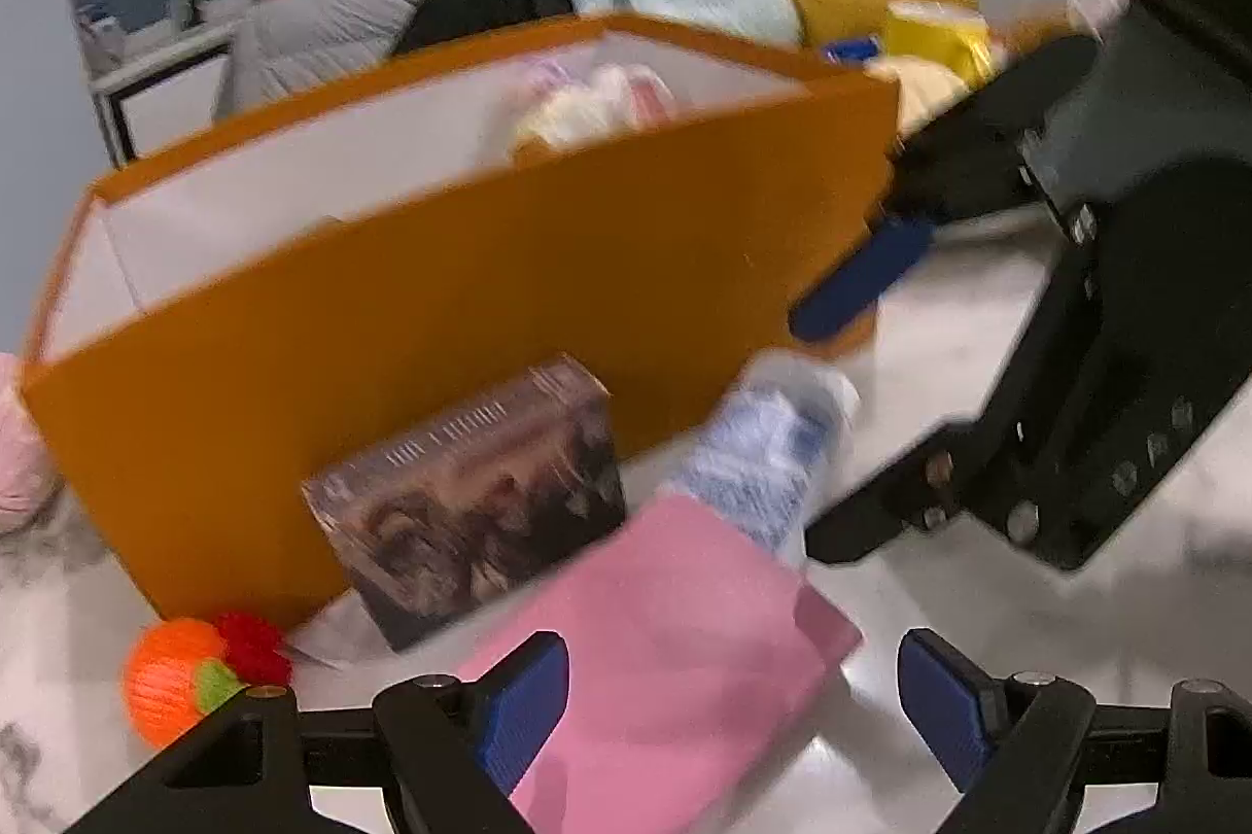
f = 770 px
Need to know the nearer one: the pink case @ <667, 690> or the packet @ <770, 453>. I'd say the pink case.
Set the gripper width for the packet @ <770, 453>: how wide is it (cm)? I'd estimate 4.2 centimetres.
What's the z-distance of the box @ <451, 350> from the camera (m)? 0.209 metres, roughly.
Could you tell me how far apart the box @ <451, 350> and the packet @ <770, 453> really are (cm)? That's roughly 10.2 centimetres.
